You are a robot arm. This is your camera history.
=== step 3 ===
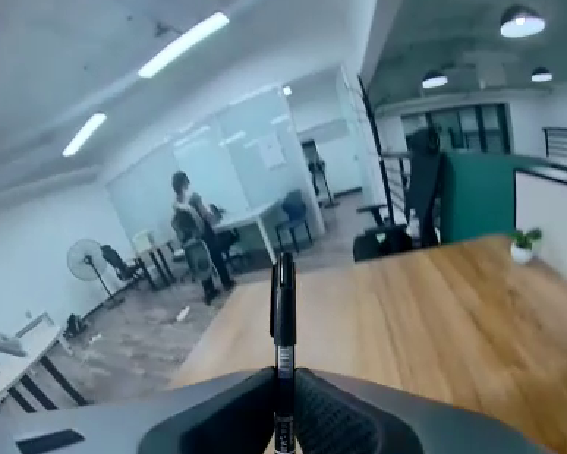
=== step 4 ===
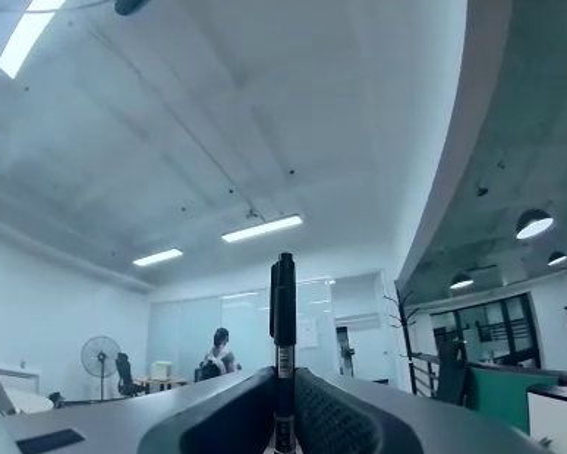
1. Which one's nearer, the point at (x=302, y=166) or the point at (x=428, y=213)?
The point at (x=428, y=213) sits closer.
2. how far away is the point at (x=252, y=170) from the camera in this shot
The point at (x=252, y=170) sits about 3.32 metres away.
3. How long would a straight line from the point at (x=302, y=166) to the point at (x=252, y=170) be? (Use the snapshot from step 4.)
They're about 0.76 metres apart.
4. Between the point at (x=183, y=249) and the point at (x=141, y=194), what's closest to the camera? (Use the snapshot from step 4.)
The point at (x=141, y=194) is nearer the lens.
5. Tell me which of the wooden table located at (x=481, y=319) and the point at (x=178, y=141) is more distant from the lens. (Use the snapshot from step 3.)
The point at (x=178, y=141) is the farther one.
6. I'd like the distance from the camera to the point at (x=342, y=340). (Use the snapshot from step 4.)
5.53 metres from the camera.
